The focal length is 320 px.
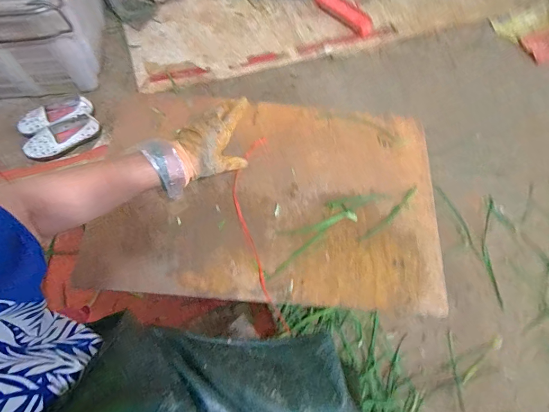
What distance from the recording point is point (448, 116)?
1.138 m

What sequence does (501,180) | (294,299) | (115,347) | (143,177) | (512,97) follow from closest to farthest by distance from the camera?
(115,347) < (143,177) < (294,299) < (501,180) < (512,97)

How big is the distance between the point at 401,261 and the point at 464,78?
1.009 meters

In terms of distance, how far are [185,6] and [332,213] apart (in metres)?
1.084

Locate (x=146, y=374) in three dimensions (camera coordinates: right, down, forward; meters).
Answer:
(-0.141, 0.184, 0.341)

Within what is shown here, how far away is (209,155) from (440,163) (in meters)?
0.865

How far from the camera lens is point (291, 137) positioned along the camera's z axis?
63.3 cm

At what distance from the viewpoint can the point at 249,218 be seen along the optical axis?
561 millimetres

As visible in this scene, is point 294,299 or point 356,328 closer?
point 294,299

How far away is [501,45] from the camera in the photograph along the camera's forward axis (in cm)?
129.5

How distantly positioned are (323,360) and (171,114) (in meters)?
0.521

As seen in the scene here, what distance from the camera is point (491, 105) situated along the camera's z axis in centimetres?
117.1

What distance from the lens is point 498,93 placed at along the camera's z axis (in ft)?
3.924

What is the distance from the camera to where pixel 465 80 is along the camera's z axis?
3.980ft

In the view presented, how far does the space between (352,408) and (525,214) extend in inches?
35.48

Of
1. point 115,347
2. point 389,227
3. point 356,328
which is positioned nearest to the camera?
point 115,347

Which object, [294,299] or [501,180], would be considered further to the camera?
[501,180]

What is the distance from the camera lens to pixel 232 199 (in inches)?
22.31

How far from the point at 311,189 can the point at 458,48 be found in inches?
43.74

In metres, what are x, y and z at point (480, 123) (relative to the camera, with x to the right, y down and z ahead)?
(0.718, -0.289, 1.128)

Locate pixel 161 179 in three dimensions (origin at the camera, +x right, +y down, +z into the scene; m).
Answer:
(-0.146, -0.034, 0.403)

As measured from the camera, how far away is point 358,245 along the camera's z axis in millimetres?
560

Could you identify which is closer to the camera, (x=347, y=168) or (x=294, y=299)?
(x=294, y=299)
